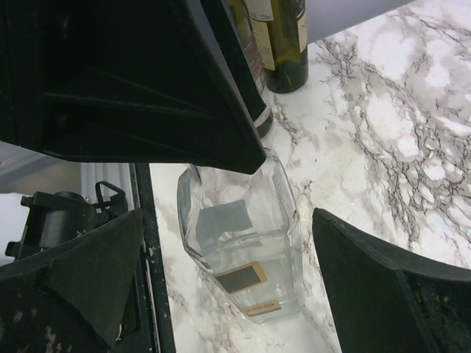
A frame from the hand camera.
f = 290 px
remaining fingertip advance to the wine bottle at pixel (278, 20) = 28.9 centimetres
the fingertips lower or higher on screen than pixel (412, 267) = higher
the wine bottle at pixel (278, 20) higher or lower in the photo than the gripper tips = higher
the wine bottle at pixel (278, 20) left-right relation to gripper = right
